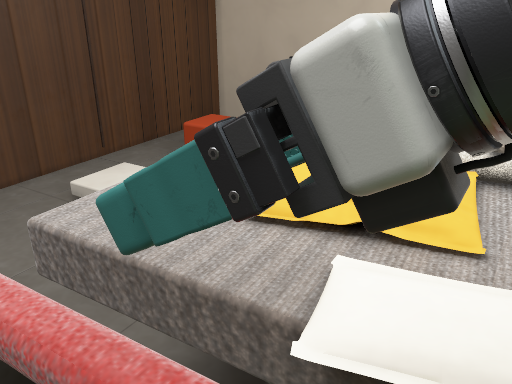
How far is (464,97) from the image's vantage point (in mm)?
130

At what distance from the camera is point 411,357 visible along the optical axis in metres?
0.369

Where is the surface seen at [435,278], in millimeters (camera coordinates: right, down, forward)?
(194, 93, 488)

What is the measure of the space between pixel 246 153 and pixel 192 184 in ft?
0.086

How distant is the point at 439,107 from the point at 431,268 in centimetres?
44.1

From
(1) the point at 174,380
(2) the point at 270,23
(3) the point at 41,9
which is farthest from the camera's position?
(2) the point at 270,23

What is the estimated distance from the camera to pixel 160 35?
2818 mm

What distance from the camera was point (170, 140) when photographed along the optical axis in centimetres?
291.4

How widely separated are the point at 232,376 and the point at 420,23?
3.381ft

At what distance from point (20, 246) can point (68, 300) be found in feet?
1.455

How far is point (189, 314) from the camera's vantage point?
0.528 m

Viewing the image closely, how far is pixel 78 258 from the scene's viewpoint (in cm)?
62.0

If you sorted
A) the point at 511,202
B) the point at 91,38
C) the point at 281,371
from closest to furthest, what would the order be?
the point at 281,371 → the point at 511,202 → the point at 91,38

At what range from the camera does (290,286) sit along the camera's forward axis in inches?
19.63

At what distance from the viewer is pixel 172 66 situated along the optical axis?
9.713 ft

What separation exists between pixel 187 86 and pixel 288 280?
278.9 cm

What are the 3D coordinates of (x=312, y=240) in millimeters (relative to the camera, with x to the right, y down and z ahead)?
(75, 64, 597)

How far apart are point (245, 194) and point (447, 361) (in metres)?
0.303

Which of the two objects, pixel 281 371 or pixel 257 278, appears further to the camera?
pixel 257 278

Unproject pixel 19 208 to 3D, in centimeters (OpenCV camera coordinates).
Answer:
(-101.3, 7.1, 193.4)

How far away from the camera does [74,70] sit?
7.729ft

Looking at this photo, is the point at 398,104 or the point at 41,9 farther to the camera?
the point at 41,9

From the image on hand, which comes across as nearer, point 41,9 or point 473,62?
point 473,62
